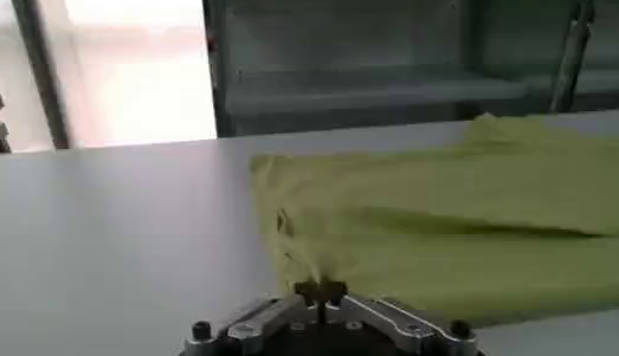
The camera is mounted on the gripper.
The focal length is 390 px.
Of pixel <4, 248> and pixel <539, 169>, which sits deeper in the scene?
pixel <539, 169>

For this image, determine the depth of pixel <381, 140>. Measure in cm.
53 centimetres

Estimate the distance from the camera to pixel <186, 127>. Measure in cm.
162 centimetres

Compute the depth of pixel <224, 238> in camera coordinates. Measure in cm.
31 centimetres

Tell me the distance between the camera and pixel <186, 58>. Measure in cm.
151 centimetres

Looking at this photo, what's the depth of pixel <595, 292> (cm)?
24 centimetres

